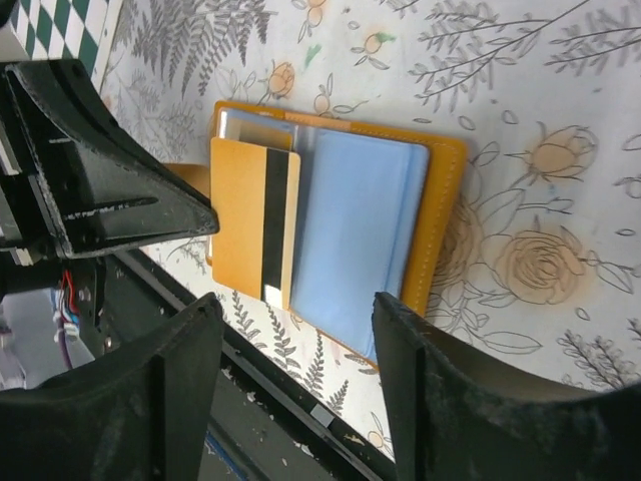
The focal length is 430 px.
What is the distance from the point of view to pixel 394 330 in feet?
0.37

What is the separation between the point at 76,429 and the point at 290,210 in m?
0.17

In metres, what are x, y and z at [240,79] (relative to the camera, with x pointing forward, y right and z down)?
(0.249, -0.046, -0.093)

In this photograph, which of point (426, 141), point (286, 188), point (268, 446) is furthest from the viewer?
point (268, 446)

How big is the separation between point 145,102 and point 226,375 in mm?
211

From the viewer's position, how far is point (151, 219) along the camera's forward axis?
232 millimetres

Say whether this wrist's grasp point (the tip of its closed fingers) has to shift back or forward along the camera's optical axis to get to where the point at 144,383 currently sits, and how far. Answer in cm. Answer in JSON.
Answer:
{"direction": "back", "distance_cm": 7.5}

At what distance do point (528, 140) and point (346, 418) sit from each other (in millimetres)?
155

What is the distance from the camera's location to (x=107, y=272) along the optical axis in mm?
400

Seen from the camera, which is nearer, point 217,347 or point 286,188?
point 217,347

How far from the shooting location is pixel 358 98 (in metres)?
0.20

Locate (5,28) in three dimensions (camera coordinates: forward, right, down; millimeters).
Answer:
(216, -163, -110)

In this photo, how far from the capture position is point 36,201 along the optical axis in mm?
220

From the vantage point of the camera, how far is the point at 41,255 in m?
0.22

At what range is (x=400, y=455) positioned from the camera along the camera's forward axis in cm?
10.9

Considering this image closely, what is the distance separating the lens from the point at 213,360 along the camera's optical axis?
12.9 centimetres

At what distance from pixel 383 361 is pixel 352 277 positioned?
0.07 meters

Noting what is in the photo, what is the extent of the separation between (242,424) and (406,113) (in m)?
0.22

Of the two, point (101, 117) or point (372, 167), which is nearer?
point (372, 167)

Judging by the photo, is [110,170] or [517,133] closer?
[517,133]

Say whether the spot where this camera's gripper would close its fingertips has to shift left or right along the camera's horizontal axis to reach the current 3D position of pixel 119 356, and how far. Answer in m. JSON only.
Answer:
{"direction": "left", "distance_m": 0.034}

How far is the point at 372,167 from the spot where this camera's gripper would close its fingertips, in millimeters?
67

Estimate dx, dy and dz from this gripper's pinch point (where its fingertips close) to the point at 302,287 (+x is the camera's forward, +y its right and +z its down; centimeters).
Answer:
(6.9, -0.1, 0.3)

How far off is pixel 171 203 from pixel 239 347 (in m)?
0.11

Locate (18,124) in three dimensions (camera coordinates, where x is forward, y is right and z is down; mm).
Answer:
(199, -144, -55)

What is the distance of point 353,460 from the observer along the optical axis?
227 mm

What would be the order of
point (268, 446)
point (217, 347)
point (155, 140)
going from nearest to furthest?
1. point (217, 347)
2. point (268, 446)
3. point (155, 140)
